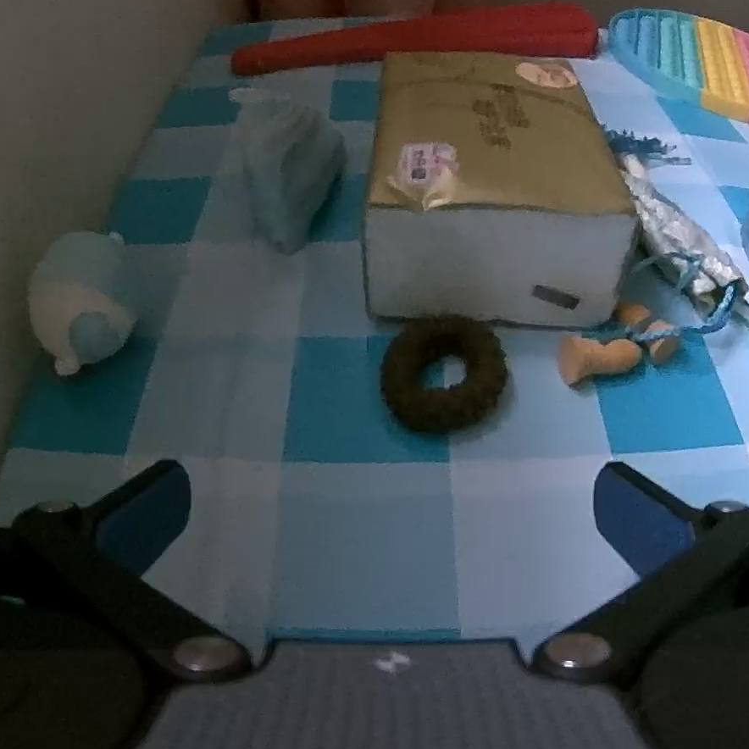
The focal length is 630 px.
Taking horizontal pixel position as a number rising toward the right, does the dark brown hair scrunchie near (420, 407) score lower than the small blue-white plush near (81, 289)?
no
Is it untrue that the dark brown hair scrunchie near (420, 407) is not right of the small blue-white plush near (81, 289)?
yes
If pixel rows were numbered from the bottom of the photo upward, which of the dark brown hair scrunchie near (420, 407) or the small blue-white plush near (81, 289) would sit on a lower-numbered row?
the dark brown hair scrunchie
